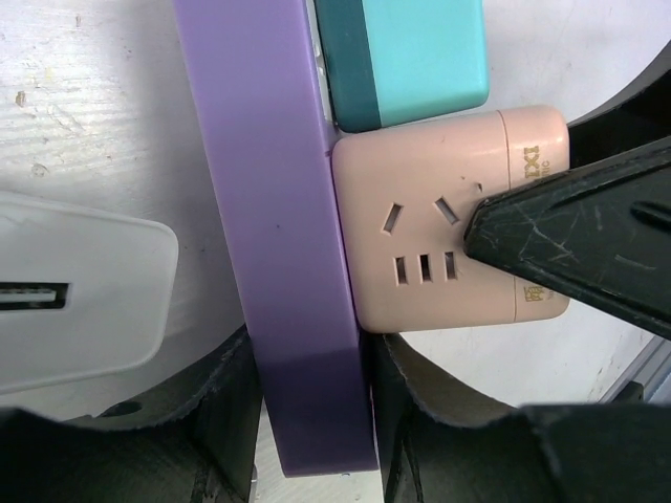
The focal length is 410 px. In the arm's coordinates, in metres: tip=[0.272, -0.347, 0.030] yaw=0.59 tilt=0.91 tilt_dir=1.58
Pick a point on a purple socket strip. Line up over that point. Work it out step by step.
Purple socket strip: pixel (247, 47)
Going straight down, the gripper lands at: (289, 309)
Offset right in the picture ≈ -0.039 m
Offset up in the picture ≈ 0.079 m
Picture right, in the arm's axes = (cos(yaw), sin(yaw)) = (cos(0.59), sin(0.59)) = (0.831, 0.556)
Picture up, in the arm's axes = (-sin(yaw), cos(yaw)) = (-0.556, 0.831)
Move = offset right × picture right + offset up × picture up = -0.039 × (0.831, 0.556) + 0.079 × (-0.556, 0.831) = (-0.076, 0.044) m
Target = tip + move = (0.272, -0.347) + (-0.076, 0.044) = (0.196, -0.303) m
Length of the move = √((-0.076)² + 0.044²) = 0.088 m
Lined up before the move (within 0.02 m)? 0.088 ≥ 0.02, so no
